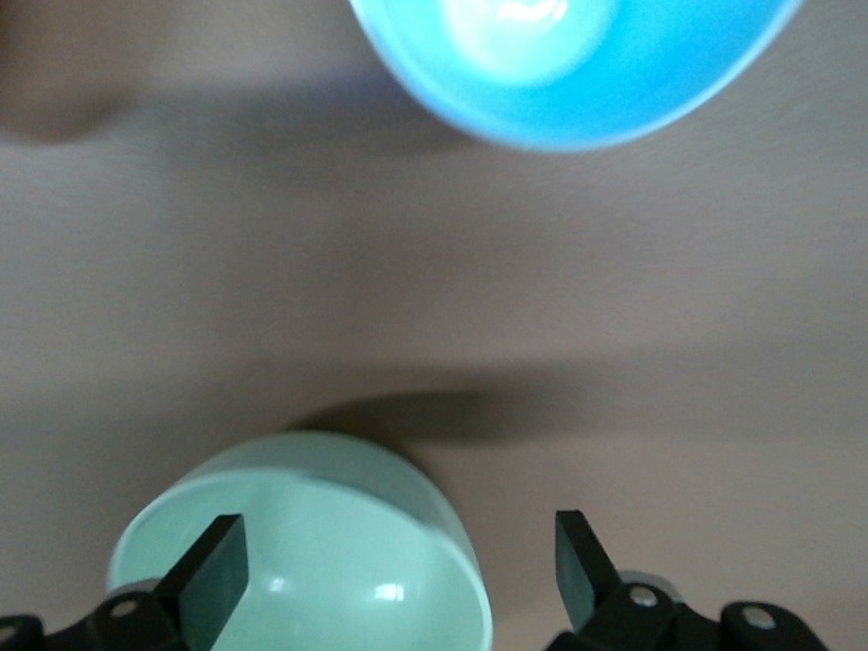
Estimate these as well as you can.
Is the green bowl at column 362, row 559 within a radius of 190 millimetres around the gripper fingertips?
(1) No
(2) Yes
2
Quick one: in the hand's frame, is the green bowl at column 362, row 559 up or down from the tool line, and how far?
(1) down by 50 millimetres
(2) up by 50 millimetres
1
